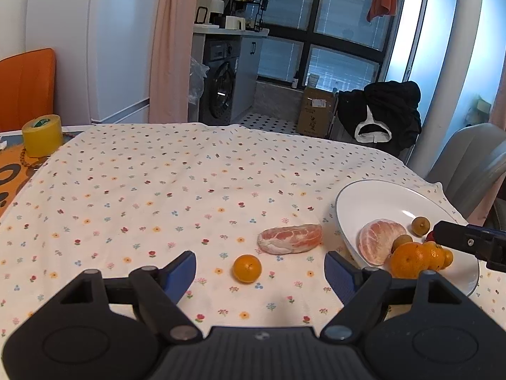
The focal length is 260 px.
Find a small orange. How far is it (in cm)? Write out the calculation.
Location: (247, 268)
Edges: (234, 262), (259, 275)
Size in pixels = sqrt((259 - 234)^2 + (275 - 262)^2) = 28 px
True size ≈ 2.5 cm
Depth = focal length * true size / size in pixels = 260 * 2.5 / 28 = 23.2 cm
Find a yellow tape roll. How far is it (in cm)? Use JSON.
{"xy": [42, 135], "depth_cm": 31.7}
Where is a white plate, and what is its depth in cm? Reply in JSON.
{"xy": [374, 197], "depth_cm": 33.5}
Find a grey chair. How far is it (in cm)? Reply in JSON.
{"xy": [473, 165], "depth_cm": 85.9}
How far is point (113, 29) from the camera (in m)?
0.690
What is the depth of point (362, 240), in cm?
26.8
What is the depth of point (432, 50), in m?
1.175
